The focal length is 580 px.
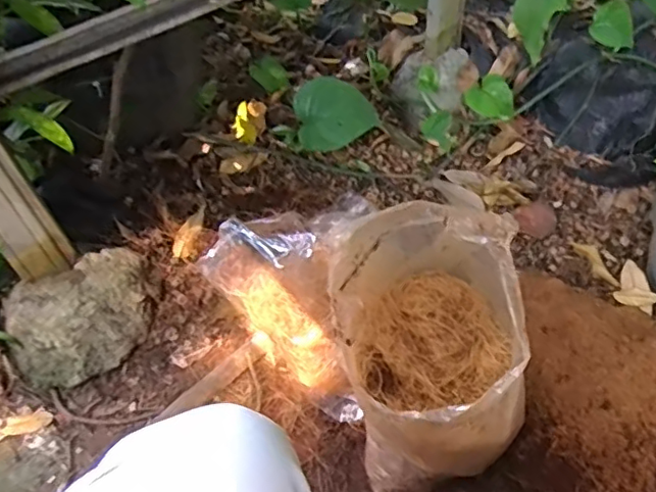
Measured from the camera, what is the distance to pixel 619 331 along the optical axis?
86.7 centimetres

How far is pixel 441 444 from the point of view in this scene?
66.4 centimetres

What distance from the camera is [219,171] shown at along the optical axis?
116.7 centimetres

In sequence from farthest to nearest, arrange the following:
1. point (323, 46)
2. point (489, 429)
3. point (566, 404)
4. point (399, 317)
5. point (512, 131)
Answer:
point (323, 46), point (512, 131), point (566, 404), point (399, 317), point (489, 429)

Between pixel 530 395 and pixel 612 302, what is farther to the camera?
pixel 612 302

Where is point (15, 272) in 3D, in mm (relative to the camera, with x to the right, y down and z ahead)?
(-431, 36, 875)

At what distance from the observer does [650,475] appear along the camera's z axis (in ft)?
2.511

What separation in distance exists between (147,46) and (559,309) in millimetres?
798

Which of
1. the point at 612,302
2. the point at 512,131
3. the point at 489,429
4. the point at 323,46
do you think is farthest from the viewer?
the point at 323,46

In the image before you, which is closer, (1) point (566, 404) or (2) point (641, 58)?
(1) point (566, 404)

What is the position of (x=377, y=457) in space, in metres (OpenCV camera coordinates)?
(0.069, 0.285, 0.790)

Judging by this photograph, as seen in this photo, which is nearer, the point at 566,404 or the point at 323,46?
the point at 566,404

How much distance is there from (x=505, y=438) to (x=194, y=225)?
2.142 feet

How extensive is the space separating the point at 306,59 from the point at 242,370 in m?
0.805

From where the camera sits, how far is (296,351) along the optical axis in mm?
839

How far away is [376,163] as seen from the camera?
1180 mm

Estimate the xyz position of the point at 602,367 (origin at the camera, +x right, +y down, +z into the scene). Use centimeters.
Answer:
(40.0, 17.8, 81.4)

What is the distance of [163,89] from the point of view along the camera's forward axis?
1.112m

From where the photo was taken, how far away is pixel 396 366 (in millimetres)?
711

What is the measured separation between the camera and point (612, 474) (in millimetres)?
761

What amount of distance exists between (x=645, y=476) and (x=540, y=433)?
0.486 ft

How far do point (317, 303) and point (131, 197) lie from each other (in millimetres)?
473

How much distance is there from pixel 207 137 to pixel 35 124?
44.0 centimetres
